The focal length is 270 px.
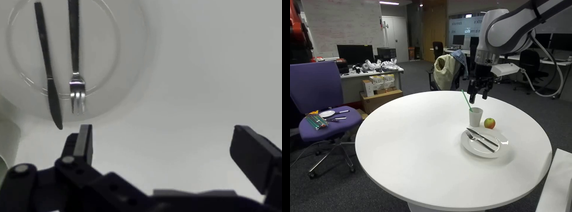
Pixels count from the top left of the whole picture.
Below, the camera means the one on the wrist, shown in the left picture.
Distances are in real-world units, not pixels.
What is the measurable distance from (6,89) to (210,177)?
42.1 centimetres

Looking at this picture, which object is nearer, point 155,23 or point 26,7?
point 26,7

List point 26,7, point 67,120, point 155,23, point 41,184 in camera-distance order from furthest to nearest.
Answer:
point 67,120
point 155,23
point 26,7
point 41,184

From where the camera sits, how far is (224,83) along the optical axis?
48.7 cm

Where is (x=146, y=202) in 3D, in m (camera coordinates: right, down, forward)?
(0.002, 0.031, 0.089)

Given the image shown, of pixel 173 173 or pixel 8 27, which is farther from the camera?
pixel 173 173

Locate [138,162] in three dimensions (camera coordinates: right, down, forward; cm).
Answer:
(-0.5, 11.0, 53.4)

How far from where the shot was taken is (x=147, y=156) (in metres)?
0.531

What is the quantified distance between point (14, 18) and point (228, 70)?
0.352 m

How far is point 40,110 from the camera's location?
449mm

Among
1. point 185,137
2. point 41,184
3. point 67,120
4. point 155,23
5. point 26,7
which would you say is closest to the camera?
point 41,184

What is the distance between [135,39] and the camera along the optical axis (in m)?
0.428

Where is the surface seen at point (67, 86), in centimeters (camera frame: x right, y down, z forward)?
(-12.2, -3.2, 44.5)

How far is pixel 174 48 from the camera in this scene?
44.7 centimetres

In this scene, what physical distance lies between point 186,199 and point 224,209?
0.042ft

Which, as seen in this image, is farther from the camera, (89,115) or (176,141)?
(176,141)

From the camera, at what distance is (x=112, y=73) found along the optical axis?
44.7cm

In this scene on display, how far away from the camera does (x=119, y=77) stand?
45.0 cm

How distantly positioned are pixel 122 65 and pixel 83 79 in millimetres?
68

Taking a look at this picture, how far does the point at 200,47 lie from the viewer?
0.454 metres

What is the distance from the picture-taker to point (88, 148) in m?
0.134

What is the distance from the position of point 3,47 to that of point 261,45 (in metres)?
0.411

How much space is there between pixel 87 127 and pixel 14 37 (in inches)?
12.44
